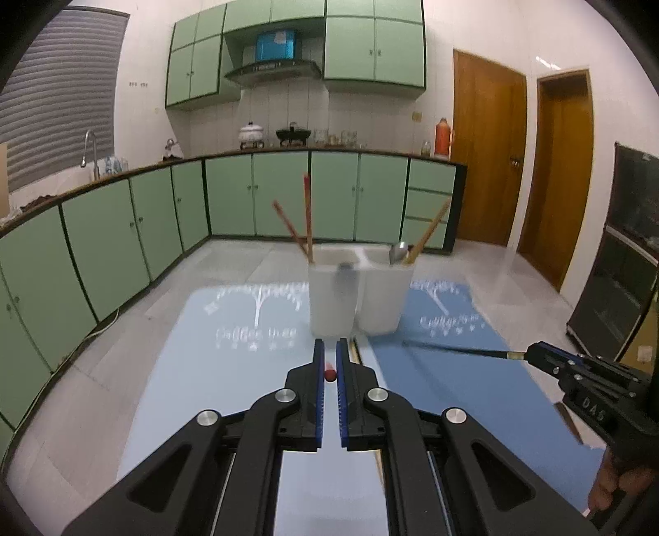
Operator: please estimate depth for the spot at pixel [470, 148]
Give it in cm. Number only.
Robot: 192.7
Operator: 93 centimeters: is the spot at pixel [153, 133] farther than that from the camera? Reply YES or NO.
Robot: YES
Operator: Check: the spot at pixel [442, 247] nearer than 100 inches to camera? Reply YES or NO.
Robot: YES
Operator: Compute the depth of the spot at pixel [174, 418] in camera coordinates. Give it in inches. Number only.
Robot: 9.0
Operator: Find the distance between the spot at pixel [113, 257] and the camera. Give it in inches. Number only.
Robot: 39.9
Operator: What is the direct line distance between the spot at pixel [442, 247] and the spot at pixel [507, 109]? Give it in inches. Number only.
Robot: 67.2
